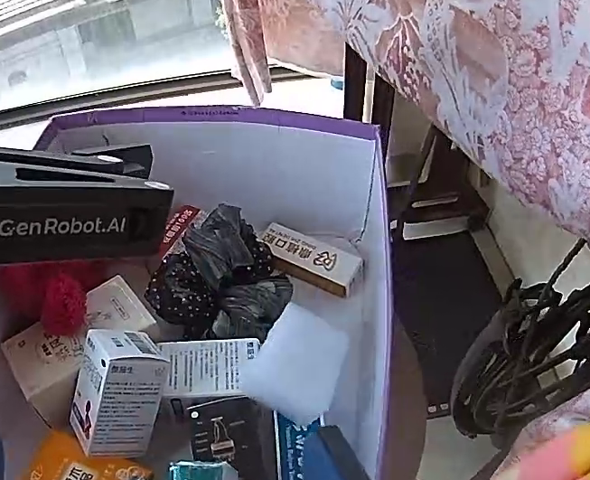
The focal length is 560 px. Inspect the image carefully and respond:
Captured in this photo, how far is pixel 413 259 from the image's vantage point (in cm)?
95.6

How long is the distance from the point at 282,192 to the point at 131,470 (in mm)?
230

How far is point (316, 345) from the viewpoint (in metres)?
0.35

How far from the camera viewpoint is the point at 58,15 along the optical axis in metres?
1.02

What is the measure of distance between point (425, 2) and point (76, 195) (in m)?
0.20

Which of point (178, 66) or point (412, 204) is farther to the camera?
point (178, 66)

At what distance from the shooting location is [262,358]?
0.34 m

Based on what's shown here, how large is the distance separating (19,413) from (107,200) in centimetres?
25.3

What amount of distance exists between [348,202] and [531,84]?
24.1cm

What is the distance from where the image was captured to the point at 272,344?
1.132ft

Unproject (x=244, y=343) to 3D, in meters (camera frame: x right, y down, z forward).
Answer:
(-0.031, 0.065, 0.346)

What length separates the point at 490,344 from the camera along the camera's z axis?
452 millimetres

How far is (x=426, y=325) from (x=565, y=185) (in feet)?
2.40

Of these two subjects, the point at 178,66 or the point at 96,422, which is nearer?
the point at 96,422

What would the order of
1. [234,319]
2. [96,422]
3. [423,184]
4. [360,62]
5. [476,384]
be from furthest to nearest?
[423,184] → [360,62] → [476,384] → [234,319] → [96,422]

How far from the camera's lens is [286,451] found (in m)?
0.31

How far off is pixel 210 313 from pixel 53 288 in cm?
10.7

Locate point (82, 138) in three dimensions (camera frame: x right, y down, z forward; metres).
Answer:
(-0.157, -0.079, 0.395)

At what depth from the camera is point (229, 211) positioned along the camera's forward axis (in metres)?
0.40

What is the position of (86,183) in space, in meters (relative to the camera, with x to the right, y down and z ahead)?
(-0.051, -0.015, 0.130)

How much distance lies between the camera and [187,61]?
3.830 feet

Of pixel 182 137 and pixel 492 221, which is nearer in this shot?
pixel 182 137

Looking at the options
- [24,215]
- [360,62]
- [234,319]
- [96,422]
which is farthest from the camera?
[360,62]
